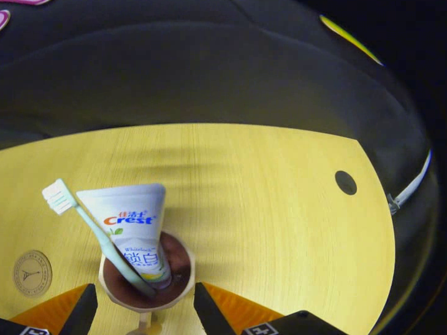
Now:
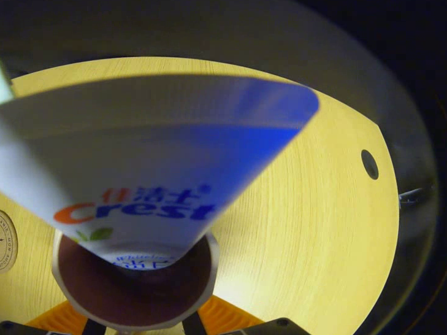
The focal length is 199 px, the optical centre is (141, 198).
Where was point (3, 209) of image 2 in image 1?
[40, 250]
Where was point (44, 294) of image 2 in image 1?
hidden
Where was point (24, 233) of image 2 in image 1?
[58, 267]
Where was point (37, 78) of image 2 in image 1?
[61, 143]
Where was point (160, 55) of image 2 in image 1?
[156, 124]
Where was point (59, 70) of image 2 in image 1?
[78, 138]
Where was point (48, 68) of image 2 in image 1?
[69, 135]
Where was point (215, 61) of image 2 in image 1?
[200, 123]
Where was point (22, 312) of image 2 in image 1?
hidden
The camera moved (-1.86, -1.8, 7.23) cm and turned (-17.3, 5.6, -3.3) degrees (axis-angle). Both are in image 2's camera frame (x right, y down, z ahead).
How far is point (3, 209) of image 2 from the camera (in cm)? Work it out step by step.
Match in image 1: (40, 250)
Lens distortion: too large to triangulate
Depth ≈ 20.4 cm
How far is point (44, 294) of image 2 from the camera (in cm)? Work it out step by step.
Match in image 1: hidden, so can't triangulate
Depth ≈ 17.3 cm
